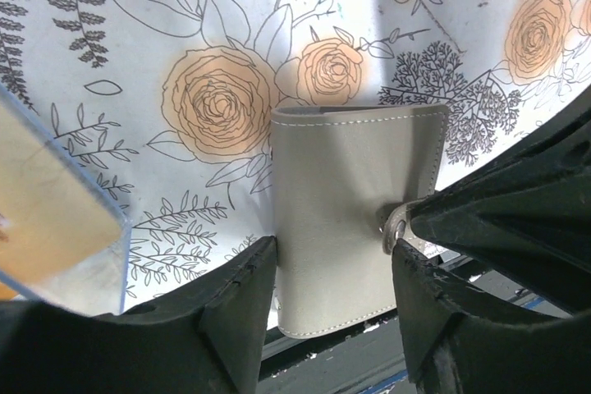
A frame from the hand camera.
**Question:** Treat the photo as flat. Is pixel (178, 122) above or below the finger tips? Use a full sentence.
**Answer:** Pixel (178, 122) appears above the finger tips in the photo.

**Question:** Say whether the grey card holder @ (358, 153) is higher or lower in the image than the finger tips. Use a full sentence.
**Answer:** The grey card holder @ (358, 153) is higher in the image.

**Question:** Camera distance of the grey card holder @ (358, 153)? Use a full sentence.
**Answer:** Measured from the camera, the grey card holder @ (358, 153) is 5.2 inches away.

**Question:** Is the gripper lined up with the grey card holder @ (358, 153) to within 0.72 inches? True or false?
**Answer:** False.

